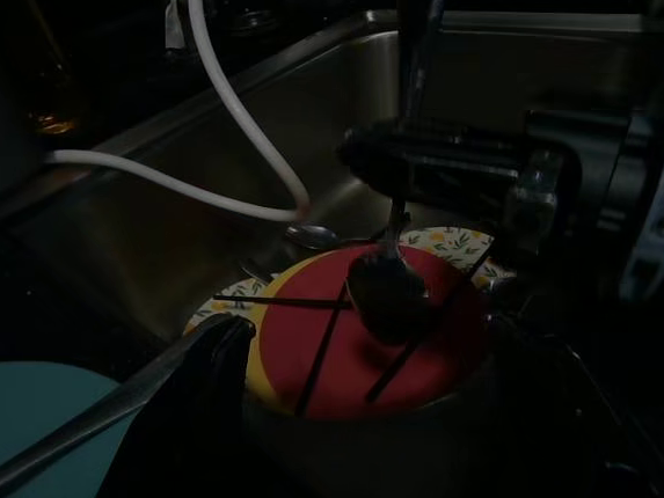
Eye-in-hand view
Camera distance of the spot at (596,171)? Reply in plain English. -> 4.8in from the camera.
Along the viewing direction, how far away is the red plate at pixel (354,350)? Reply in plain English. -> Its depth is about 16.1in.
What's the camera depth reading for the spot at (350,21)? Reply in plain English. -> 22.7in.
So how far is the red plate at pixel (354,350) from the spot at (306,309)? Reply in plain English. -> Best guess: 2.8in.
